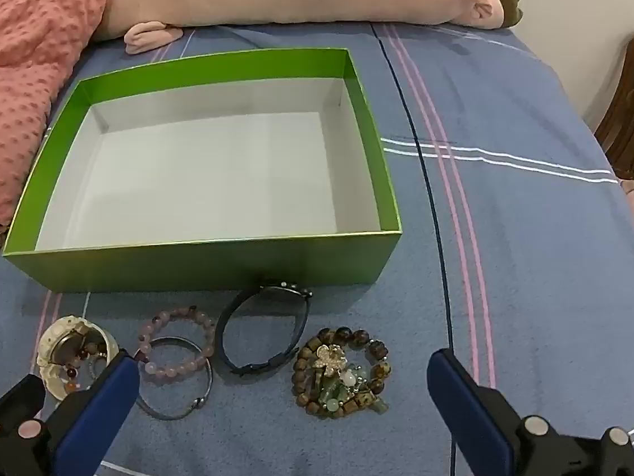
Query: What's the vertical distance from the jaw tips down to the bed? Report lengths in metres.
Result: 0.10
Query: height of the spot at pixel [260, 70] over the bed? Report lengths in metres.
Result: 0.05
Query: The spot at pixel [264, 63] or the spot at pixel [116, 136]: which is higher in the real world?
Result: spot at pixel [264, 63]
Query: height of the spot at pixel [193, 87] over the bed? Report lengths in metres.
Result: 0.04
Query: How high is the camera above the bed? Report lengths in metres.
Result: 0.23
